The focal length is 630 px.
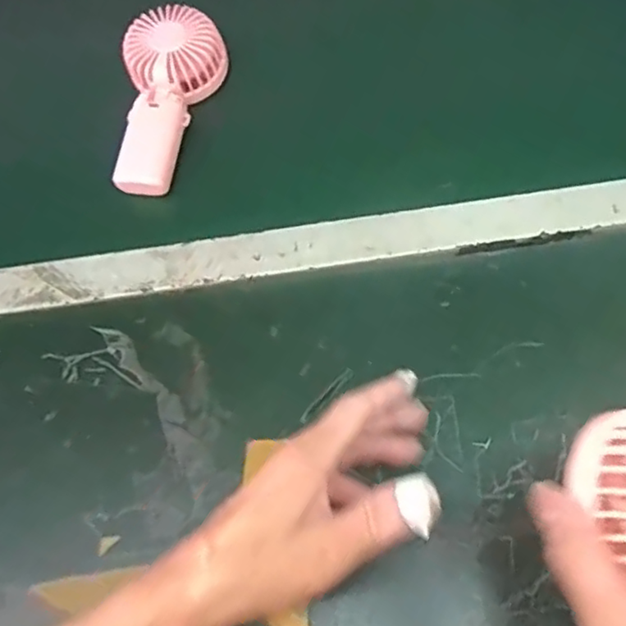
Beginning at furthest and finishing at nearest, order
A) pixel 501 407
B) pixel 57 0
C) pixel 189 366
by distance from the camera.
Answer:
pixel 57 0, pixel 189 366, pixel 501 407

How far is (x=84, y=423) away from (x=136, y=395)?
0.136 ft

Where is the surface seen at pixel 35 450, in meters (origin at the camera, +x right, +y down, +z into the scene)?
(-0.193, 0.096, 0.468)

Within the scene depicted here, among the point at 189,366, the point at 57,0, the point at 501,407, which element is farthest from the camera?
the point at 57,0

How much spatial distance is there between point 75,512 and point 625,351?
0.404m

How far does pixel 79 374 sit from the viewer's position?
0.488m

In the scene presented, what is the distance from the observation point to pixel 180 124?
1.841ft

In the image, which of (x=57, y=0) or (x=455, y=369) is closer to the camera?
(x=455, y=369)

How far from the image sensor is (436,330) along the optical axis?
46.8cm

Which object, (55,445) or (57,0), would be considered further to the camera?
(57,0)

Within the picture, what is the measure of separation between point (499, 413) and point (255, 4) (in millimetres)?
488

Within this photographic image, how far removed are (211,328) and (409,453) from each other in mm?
197

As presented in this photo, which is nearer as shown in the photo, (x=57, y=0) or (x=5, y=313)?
(x=5, y=313)

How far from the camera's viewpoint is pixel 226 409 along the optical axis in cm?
46.5

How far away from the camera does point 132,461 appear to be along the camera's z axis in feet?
1.493

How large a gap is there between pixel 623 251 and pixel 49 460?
1.490 feet

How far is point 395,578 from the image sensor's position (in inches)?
15.96

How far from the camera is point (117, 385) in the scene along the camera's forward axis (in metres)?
0.477

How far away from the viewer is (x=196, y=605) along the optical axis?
26.9 cm

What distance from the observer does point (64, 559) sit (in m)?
0.434

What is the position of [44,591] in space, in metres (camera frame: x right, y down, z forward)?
(-0.169, 0.178, 0.426)

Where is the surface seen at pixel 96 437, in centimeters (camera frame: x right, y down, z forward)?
(-15.1, 8.8, 46.6)

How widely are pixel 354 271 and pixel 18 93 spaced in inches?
17.45
